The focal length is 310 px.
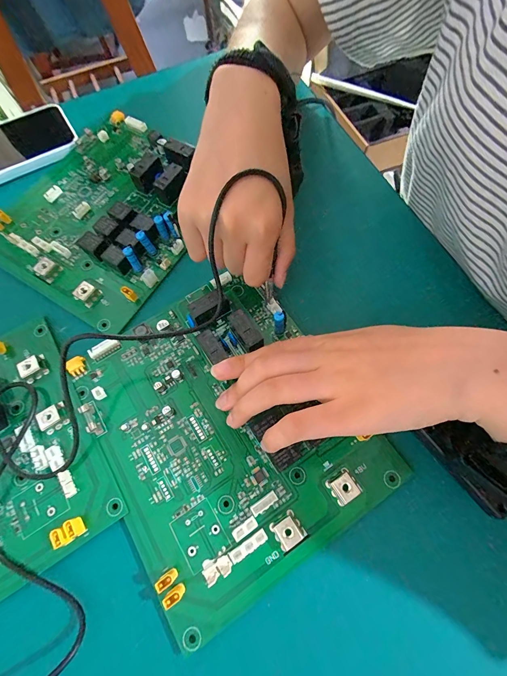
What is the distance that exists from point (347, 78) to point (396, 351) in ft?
2.809

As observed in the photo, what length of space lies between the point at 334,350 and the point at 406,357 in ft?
0.129

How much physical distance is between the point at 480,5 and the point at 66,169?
1.141 feet

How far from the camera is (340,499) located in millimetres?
195

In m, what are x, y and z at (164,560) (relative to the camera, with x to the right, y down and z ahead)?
(-0.056, 0.139, 0.192)

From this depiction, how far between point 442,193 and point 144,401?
0.275 metres

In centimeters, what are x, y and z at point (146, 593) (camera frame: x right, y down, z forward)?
(-6.6, 15.8, 18.9)

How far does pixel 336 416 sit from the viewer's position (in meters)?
0.164

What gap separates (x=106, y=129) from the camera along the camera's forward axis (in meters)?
0.323

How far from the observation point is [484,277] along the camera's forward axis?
227 mm

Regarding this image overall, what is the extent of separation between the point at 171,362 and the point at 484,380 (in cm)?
19.6

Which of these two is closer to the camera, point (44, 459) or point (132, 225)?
point (44, 459)

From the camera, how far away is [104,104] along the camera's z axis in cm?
34.7

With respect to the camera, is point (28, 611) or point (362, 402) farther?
point (28, 611)

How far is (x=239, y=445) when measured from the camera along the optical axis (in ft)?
0.702

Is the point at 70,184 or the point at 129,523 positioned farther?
the point at 70,184

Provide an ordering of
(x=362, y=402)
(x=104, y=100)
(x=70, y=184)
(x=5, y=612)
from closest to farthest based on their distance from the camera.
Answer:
1. (x=362, y=402)
2. (x=5, y=612)
3. (x=70, y=184)
4. (x=104, y=100)

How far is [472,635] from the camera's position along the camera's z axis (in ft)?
0.603

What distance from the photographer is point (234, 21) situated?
3.282 feet

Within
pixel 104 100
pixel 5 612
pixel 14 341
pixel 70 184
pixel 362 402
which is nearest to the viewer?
pixel 362 402

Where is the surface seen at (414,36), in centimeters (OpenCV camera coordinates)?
(12.9, -24.1, 24.5)

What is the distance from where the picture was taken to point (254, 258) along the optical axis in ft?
0.690

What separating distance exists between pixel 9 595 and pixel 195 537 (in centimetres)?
11.7
